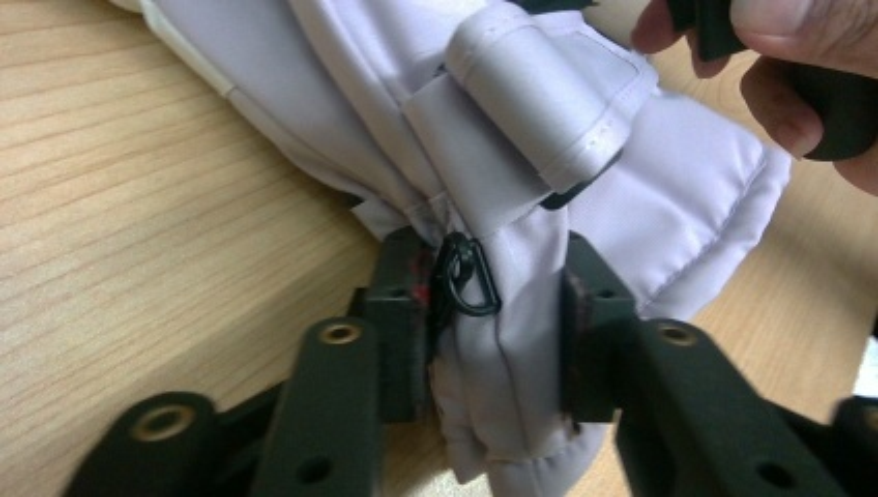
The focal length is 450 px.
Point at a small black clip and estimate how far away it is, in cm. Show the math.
Pixel: (466, 278)
Opposite edges: (443, 244), (465, 313)
Apparent size = √((465 − 443)² + (313 − 244)²) = 72 px
Actual size ≈ 1.4 cm
Depth = focal length × actual size ÷ apparent size = 450 × 1.4 ÷ 72 = 8.8 cm
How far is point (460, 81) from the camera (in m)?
0.077
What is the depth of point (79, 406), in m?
0.084
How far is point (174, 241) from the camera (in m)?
0.102
